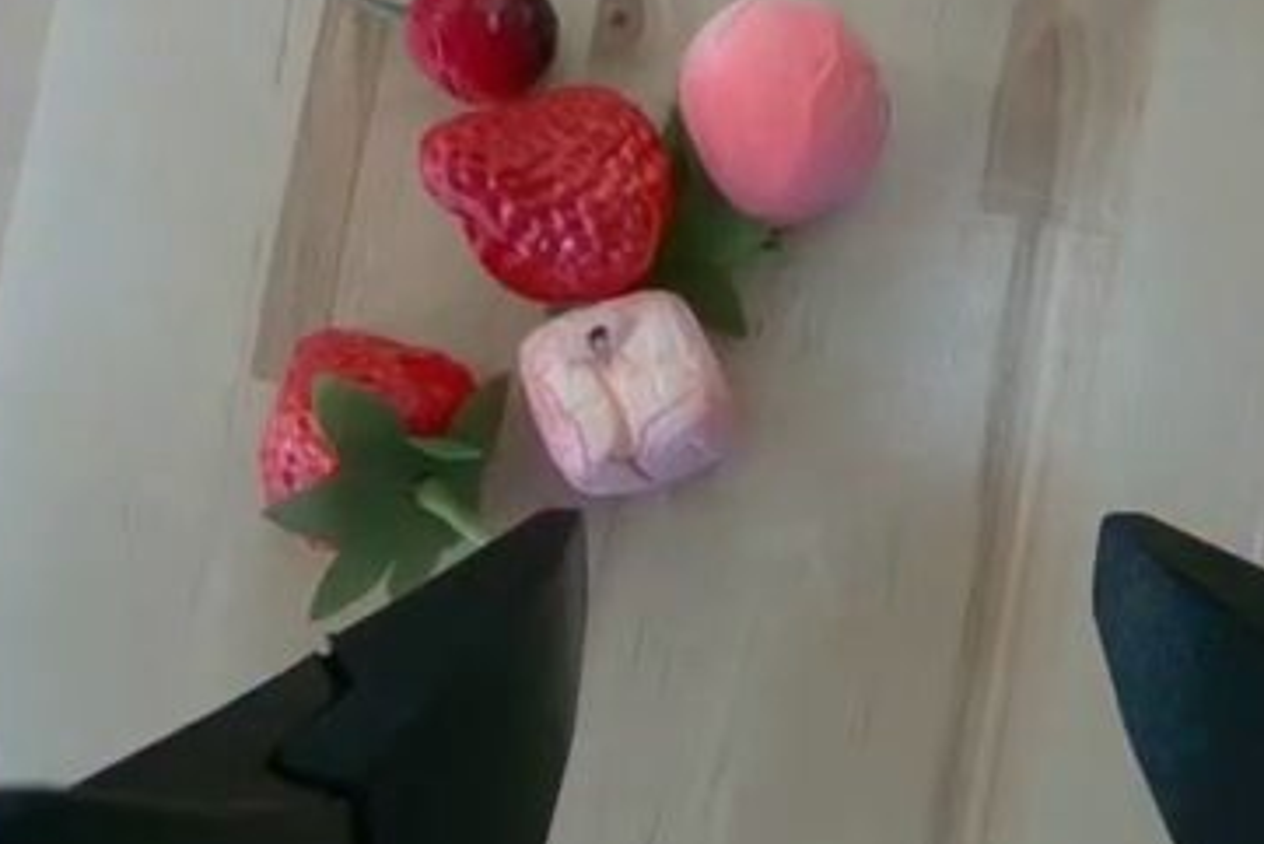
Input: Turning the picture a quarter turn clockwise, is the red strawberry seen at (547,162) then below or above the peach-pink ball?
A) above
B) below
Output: A)
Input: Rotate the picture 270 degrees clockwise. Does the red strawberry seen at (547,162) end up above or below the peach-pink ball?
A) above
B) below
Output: B)
